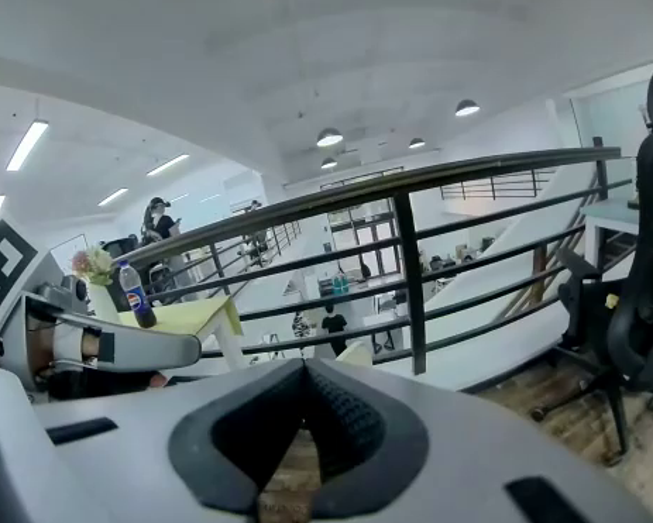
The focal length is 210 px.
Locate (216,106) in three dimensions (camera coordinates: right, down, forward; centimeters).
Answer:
(-151.6, -222.8, 236.8)

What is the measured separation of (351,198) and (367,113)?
5286 mm

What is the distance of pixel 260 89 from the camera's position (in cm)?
297.3

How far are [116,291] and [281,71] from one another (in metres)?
3.792

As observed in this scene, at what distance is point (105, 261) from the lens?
17.63 inches

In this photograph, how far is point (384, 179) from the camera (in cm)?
69.6

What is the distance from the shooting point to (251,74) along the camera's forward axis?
8.345 ft

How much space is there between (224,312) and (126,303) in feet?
2.675

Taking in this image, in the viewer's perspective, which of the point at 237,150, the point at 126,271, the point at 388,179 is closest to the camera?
the point at 126,271

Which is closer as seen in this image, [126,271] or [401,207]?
[126,271]

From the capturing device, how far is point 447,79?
346.6cm

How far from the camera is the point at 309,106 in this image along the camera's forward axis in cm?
385.6

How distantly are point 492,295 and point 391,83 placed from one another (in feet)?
15.777

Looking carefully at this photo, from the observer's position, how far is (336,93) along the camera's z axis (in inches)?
144.61

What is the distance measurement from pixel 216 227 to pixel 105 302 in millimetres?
473

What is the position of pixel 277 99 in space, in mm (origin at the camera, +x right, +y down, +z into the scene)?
(-869, -3093, 3372)

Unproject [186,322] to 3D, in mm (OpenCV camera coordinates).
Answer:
(-412, 185, 542)

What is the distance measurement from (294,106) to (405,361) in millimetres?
4680

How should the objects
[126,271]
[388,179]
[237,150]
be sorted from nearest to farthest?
[126,271]
[388,179]
[237,150]

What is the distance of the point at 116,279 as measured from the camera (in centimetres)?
86.5

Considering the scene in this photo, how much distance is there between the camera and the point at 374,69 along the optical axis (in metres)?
3.148

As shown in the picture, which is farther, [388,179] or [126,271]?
[388,179]

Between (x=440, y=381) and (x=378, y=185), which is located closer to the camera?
(x=378, y=185)
